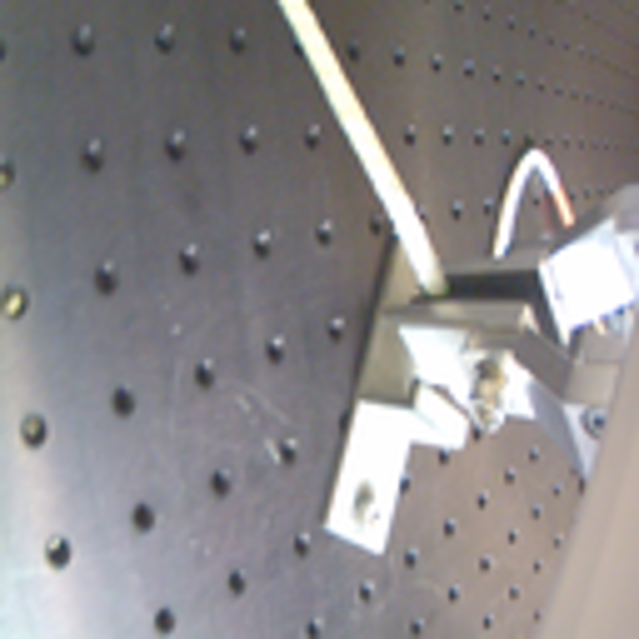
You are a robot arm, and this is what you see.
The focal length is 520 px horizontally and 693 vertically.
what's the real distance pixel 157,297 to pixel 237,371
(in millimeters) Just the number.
29
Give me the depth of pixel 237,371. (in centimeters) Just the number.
15.1
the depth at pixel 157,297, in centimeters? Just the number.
13.6
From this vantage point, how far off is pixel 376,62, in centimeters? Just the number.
18.9
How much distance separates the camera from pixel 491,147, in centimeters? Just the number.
23.5
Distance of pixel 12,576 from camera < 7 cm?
No.
